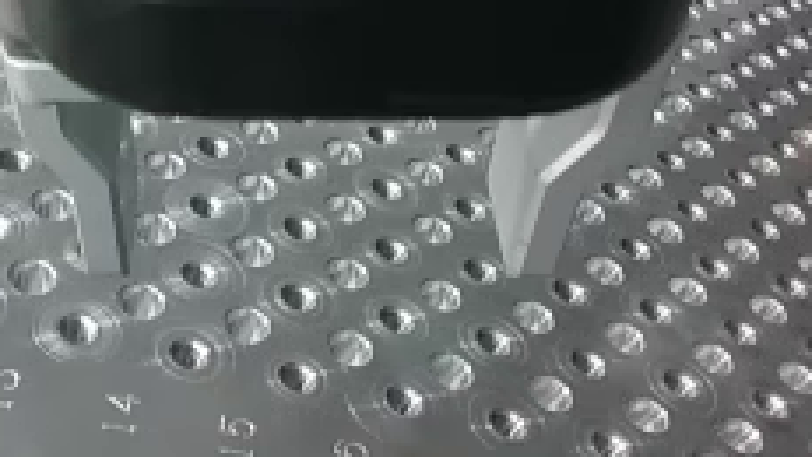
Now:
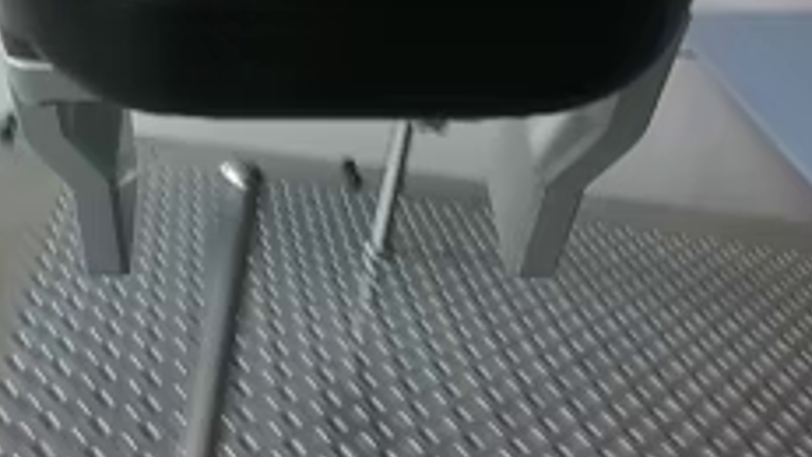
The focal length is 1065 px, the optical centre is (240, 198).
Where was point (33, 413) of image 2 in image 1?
out of view
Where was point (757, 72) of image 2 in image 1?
out of view
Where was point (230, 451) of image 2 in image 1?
out of view
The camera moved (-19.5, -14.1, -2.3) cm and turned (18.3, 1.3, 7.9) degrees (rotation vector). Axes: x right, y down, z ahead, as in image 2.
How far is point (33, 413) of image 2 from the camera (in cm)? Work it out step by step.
Same point in image 1: out of view, so can't triangulate
Estimated depth ~ 43.1 cm
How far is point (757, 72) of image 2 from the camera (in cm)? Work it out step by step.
Same point in image 1: out of view, so can't triangulate
Estimated depth ~ 114.3 cm
